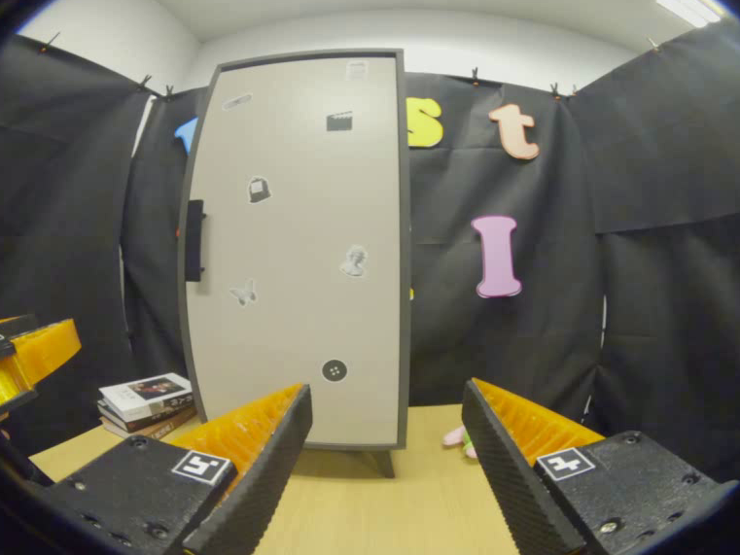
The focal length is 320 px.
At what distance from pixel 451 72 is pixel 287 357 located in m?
1.560

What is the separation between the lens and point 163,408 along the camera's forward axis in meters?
0.556

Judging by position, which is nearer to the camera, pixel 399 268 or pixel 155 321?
pixel 399 268

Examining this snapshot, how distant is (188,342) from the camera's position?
1.617ft

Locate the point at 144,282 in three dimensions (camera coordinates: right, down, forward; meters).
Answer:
(-0.957, 0.033, 1.067)

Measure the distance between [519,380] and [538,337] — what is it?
0.218 m

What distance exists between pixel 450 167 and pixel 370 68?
2.242 ft

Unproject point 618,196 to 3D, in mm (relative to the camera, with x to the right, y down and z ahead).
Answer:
(770, -276, 703)

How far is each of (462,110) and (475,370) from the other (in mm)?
1189

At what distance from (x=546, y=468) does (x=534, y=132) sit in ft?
4.293

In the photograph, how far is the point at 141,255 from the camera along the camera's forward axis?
3.516 feet

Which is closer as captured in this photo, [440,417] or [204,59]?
[440,417]

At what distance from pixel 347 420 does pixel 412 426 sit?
35.7cm

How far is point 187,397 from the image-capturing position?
64.4 centimetres

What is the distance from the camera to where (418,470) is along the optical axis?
0.530m

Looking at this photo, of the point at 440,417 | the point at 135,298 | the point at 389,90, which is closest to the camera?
the point at 389,90

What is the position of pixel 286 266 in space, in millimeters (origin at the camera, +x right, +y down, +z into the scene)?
(-131, -18, 472)

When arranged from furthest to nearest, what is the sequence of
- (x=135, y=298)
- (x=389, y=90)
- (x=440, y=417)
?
(x=135, y=298), (x=440, y=417), (x=389, y=90)

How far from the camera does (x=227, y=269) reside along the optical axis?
1.573 feet

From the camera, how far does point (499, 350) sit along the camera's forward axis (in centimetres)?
110.9

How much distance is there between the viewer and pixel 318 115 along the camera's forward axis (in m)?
0.463

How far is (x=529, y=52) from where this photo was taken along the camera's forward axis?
112.3 centimetres

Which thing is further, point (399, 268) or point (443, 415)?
point (443, 415)
